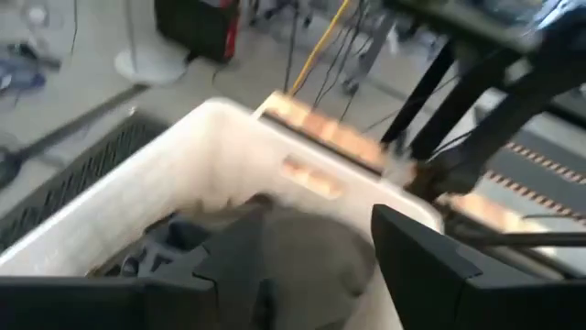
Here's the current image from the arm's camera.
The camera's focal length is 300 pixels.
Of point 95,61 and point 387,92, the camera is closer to point 95,61.
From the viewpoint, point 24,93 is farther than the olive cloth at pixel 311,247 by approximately 1.2 meters.
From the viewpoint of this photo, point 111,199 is 0.3 meters away.
